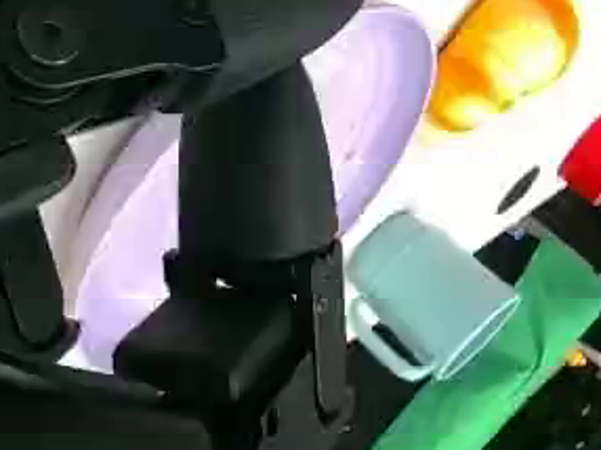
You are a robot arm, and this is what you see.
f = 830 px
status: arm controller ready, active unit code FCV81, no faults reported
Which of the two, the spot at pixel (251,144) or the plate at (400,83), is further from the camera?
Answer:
plate at (400,83)
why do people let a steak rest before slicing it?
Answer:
resting helps the meat hold on to its juices so less runs out when you cut it.
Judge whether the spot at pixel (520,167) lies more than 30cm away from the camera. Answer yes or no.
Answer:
yes
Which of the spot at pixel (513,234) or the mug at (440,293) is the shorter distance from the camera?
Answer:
mug at (440,293)
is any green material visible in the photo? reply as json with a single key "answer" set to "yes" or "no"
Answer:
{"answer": "yes"}
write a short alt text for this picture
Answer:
a black robot gripper over a pale purple plate, with a teal mug lying on its side nearby.
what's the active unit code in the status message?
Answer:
FCV81
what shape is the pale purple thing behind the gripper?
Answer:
round, looks oval from this angle
